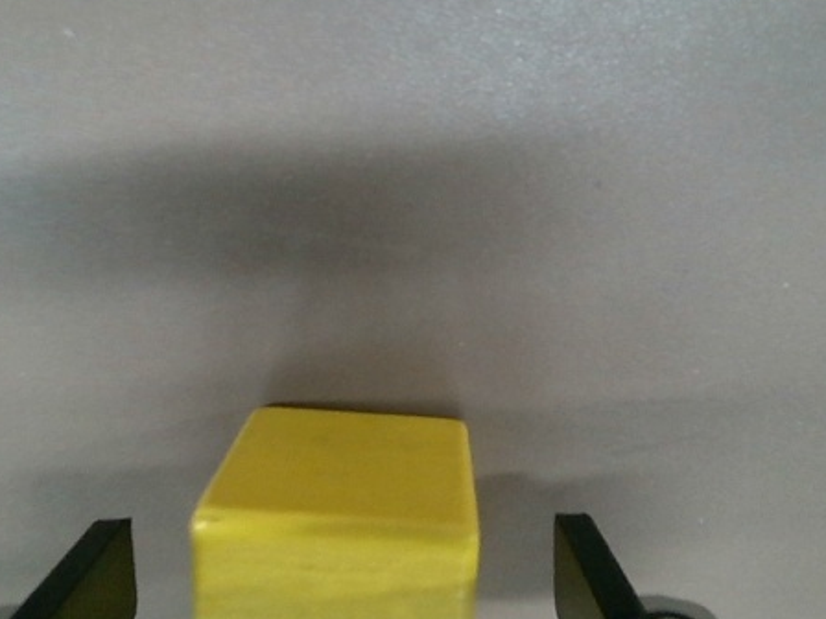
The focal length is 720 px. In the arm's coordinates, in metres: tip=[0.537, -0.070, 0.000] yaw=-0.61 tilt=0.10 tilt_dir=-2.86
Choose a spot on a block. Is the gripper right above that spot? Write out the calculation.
Block: at (334, 572)
Where the gripper would land: (344, 529)
Gap right in the picture: about 0.002 m
Gap up in the picture: about 0.011 m (measured parallel to the ground, though from here the point appears below the landing spot)
Picture right, in the arm's axes = (cos(yaw), sin(yaw)) = (cos(-0.61), sin(-0.61)) = (0.820, -0.573)
Picture up, in the arm's axes = (-sin(yaw), cos(yaw)) = (0.573, 0.820)
Move = gap right * picture right + gap up * picture up = 0.002 * (0.820, -0.573) + 0.011 * (0.573, 0.820) = (0.008, 0.008) m
New position = tip + move = (0.537, -0.070) + (0.008, 0.008) = (0.545, -0.062) m
Distance to move = sqrt(0.008^2 + 0.008^2) = 0.011 m
Lined up (within 0.02 m)? 0.011 < 0.02, so yes
